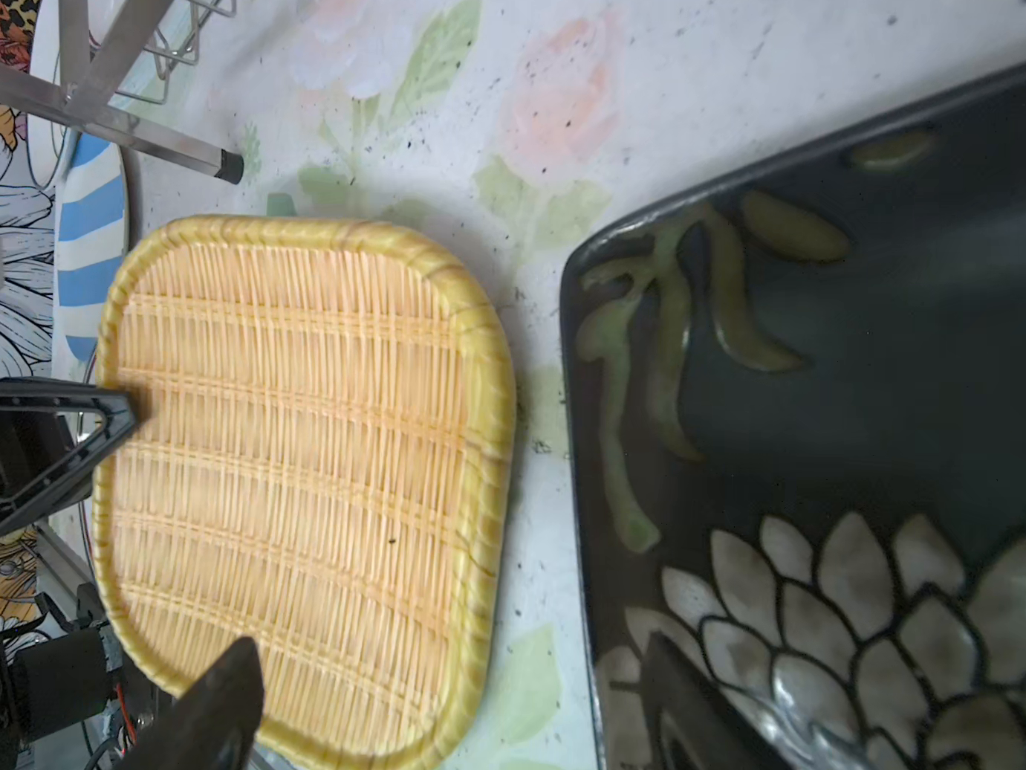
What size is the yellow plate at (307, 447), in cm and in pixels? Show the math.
Real size ≈ 20.5 cm
Edge pixels: (288, 758), (313, 219)
Size in the image = √((313 − 288)² + (758 − 219)²) = 540 px
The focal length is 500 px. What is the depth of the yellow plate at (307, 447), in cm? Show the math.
Distance = focal length × real size ÷ size in the image = 500 × 20.5 ÷ 540 = 19.0 cm
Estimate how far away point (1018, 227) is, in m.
0.09
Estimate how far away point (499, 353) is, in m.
0.16
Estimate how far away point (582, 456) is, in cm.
13.8
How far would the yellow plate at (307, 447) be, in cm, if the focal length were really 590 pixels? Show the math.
Distance = focal length × real size ÷ size in the image = 590 × 20.5 ÷ 540 = 22.4 cm
